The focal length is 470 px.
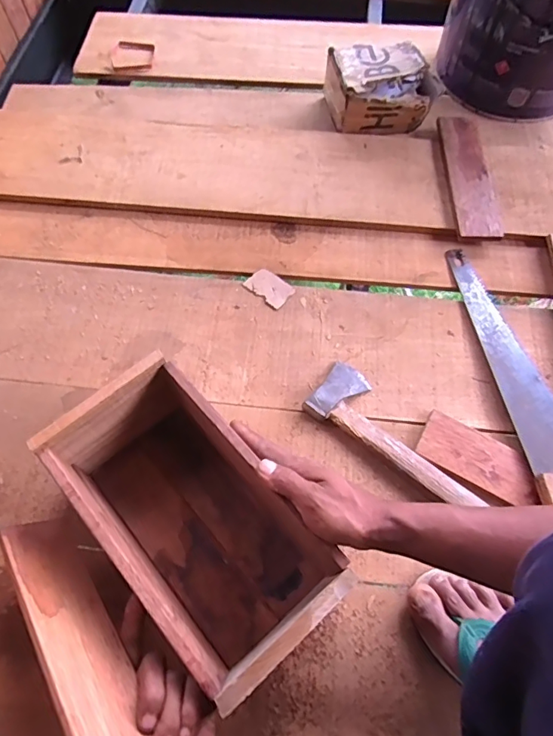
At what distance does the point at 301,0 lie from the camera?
0.945 metres

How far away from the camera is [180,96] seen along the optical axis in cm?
82.7

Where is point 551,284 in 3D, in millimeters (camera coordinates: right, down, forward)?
(391, -119, 675)

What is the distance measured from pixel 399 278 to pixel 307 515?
0.411m

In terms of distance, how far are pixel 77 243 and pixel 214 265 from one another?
20.8 cm

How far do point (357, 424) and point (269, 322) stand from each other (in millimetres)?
187

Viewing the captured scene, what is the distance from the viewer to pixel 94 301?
66.5 cm

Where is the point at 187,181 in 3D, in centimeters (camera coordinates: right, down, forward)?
(-13.8, -29.0, 73.3)

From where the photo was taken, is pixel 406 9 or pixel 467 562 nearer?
pixel 467 562

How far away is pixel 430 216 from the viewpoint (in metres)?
0.721

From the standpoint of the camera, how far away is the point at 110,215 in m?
0.725

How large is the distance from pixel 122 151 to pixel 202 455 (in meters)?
0.511

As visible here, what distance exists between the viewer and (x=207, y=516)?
21.23 inches

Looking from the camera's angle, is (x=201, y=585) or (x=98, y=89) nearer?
(x=201, y=585)

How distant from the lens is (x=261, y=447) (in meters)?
0.455

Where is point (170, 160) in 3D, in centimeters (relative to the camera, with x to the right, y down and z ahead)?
(-16.8, -32.9, 74.9)

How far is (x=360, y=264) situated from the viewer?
0.700 meters

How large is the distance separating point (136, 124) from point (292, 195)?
292mm

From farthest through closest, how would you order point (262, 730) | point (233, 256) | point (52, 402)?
point (233, 256) > point (52, 402) > point (262, 730)

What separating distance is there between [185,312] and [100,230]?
19.8 cm

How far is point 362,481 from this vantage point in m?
0.572

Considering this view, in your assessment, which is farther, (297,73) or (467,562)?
(297,73)

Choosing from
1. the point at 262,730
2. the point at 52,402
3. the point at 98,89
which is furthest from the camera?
the point at 98,89
